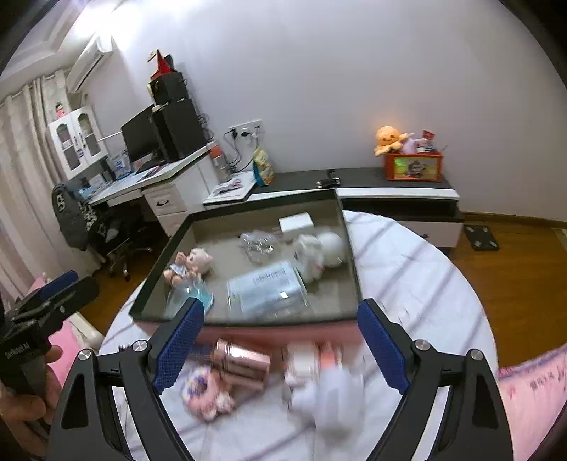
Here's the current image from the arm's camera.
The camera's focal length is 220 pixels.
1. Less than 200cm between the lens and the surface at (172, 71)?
Yes.
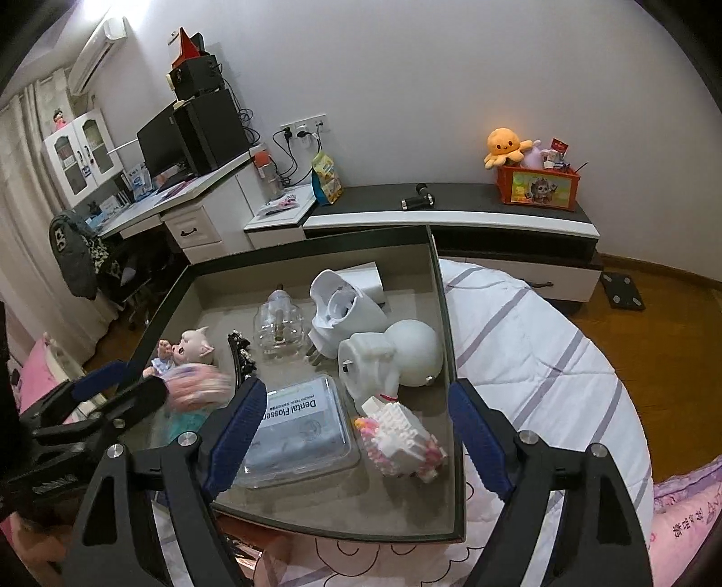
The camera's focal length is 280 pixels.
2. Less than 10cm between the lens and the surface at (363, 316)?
No.
